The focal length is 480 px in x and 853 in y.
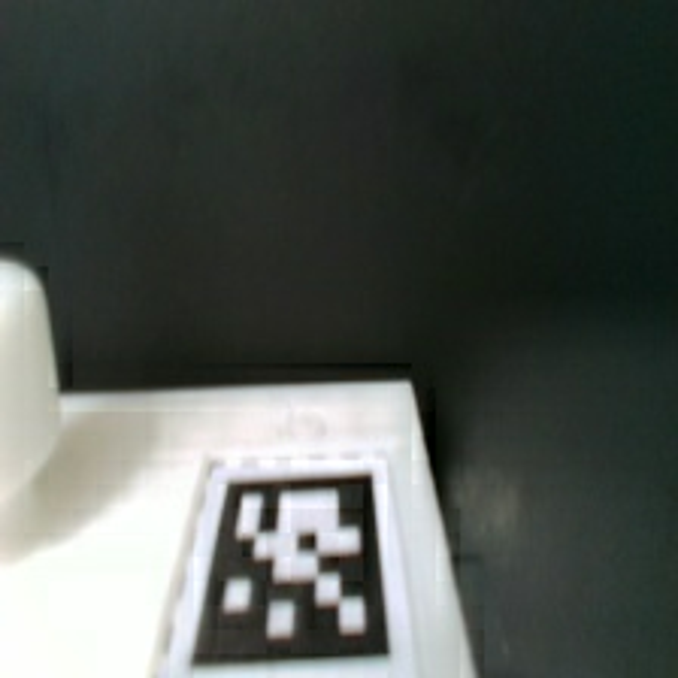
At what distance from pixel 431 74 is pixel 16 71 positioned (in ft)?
0.21

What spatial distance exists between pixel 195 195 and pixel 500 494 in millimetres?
63

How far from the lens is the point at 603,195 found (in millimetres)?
79

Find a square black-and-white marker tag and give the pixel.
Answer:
(295, 564)

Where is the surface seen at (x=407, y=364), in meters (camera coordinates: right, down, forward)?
(0.011, 0.003, 0.085)

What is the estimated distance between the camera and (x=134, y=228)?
0.08 m

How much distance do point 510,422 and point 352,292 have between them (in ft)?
0.10

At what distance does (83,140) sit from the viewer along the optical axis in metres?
0.08

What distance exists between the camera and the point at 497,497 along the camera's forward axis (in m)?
0.09

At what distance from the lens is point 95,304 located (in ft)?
0.27

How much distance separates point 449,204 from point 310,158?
0.02 meters

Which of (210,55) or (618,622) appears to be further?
(618,622)

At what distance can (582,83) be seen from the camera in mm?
76

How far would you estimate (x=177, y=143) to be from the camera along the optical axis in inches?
3.05

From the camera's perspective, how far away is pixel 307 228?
0.08m

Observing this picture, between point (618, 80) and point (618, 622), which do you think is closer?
point (618, 80)

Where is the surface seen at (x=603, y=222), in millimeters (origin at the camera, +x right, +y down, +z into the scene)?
(43, -10, 80)
